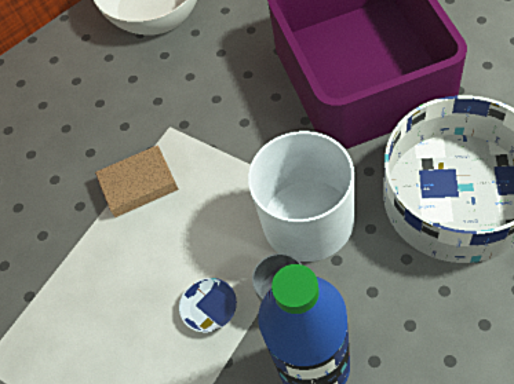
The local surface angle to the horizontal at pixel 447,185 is 0 degrees.
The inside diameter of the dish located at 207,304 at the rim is 5.2 centimetres.
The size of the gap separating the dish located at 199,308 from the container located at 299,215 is 5.7 centimetres.
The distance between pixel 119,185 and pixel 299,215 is 18.8 centimetres.
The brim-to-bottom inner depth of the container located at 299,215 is 8.1 centimetres.
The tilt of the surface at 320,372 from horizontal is 90 degrees.
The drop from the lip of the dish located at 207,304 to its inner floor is 0.8 centimetres.
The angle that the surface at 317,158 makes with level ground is 89 degrees.
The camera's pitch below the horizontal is 58 degrees.
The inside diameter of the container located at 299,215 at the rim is 8.9 centimetres.
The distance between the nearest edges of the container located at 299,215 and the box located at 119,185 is 9.5 centimetres.
